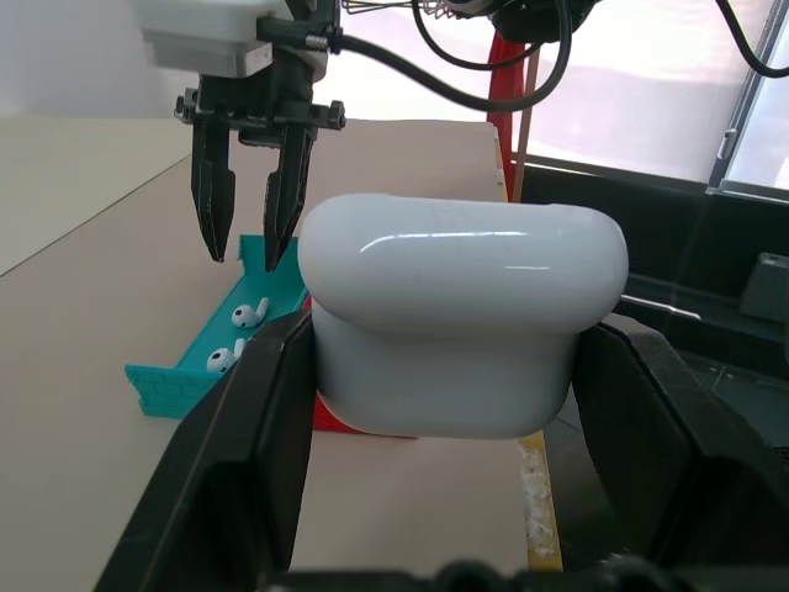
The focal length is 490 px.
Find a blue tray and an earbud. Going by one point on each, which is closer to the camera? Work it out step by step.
Blue tray: at (170, 391), depth: about 23.4 cm
Earbud: at (244, 317), depth: about 30.4 cm
Comparison: 23.4 < 30.4
Answer: blue tray
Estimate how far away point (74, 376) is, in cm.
28.4
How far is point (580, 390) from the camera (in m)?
0.09
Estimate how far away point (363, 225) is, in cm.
7.5
